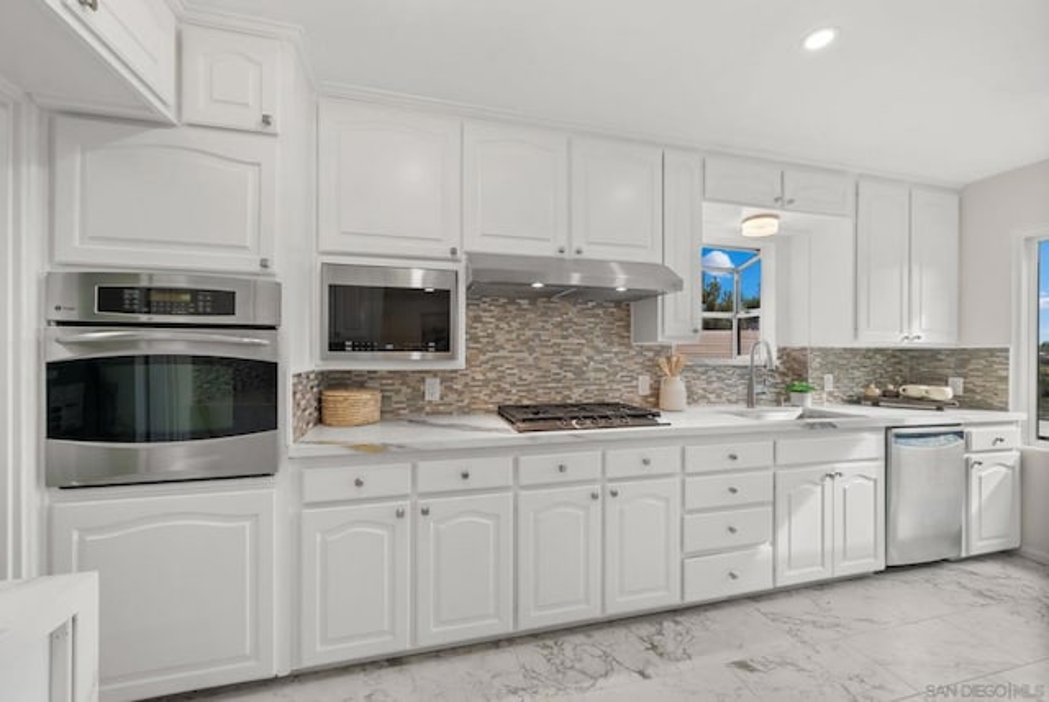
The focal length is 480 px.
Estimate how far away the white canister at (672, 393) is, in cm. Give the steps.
Opposite edges: (672, 375), (672, 411)
Physical size ≈ 21.1 cm
Apparent size = 411 − 375 = 36 px
Distance from the camera = focal length × physical size / apparent size = 480 × 21.1 / 36 = 281.3 cm
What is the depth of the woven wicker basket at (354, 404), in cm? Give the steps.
Opposite edges: (319, 407), (381, 407)
Physical size ≈ 28.8 cm
Apparent size = 381 − 319 = 62 px
Distance from the camera = focal length × physical size / apparent size = 480 × 28.8 / 62 = 223.0 cm
